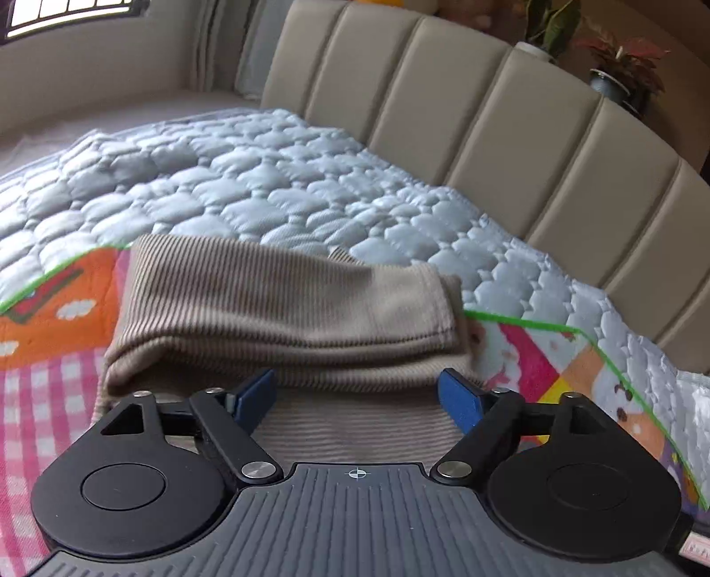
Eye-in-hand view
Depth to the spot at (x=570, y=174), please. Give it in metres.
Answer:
0.465 m
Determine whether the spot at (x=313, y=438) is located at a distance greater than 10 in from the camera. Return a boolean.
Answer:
false
